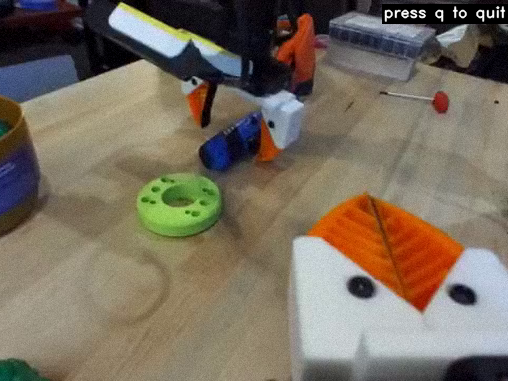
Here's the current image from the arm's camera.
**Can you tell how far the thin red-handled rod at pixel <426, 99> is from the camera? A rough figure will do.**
Around 28 inches

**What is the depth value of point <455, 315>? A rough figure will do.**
Around 4 inches

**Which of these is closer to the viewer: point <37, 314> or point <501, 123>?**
Point <37, 314>

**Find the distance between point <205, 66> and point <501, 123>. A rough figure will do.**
Around 22 inches

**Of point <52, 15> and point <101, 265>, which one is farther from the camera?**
Point <52, 15>

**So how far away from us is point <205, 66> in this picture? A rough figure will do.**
Around 16 inches

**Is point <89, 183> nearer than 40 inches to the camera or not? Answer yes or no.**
Yes

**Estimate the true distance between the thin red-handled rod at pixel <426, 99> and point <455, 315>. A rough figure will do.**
Around 28 inches

